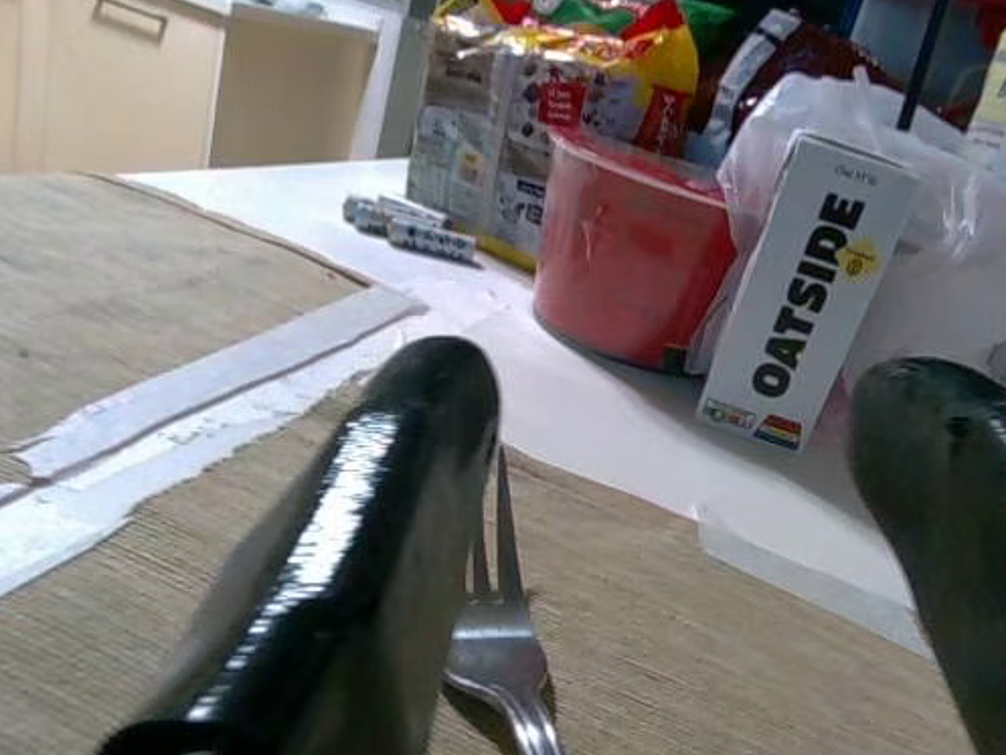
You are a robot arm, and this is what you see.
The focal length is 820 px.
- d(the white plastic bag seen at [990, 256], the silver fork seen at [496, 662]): 21.7cm.
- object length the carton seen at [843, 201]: 11.6cm.
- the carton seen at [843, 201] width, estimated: 4.6cm.
